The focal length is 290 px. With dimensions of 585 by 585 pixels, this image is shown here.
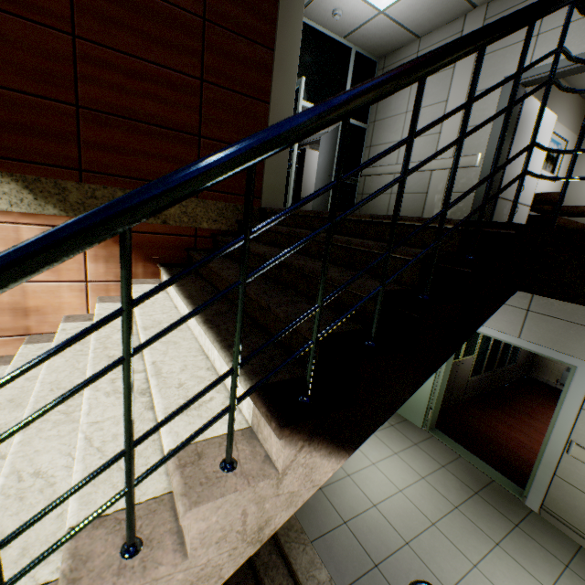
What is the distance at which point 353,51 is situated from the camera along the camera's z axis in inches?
223

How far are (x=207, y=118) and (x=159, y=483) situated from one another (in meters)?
3.12

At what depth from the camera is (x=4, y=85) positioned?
7.23 feet

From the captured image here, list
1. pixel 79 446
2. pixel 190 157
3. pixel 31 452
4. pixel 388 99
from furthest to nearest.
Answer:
1. pixel 388 99
2. pixel 190 157
3. pixel 31 452
4. pixel 79 446

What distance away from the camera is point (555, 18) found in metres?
3.66

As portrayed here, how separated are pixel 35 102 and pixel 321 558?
495cm

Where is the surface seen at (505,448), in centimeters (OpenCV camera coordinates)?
(371, 272, 511)

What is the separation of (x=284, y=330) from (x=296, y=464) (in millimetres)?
445

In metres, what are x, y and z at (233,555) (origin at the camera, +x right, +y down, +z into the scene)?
(-0.18, 0.81, 0.91)

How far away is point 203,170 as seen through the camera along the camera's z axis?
637 mm

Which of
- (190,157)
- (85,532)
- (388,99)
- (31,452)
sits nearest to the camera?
(85,532)

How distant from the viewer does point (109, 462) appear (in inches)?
28.5

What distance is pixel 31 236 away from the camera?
2.51 meters

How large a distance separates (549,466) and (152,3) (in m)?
6.69

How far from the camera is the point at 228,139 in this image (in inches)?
122

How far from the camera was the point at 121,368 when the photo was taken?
1697 millimetres

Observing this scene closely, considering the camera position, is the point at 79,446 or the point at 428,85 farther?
the point at 428,85

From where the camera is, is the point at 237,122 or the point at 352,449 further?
the point at 237,122

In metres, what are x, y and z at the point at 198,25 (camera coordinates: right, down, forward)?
(-0.87, -2.48, 2.71)

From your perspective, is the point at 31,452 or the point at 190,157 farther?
the point at 190,157

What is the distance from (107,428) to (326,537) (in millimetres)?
3215

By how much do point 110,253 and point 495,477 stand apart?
5.98m

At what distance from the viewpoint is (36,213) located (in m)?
2.46
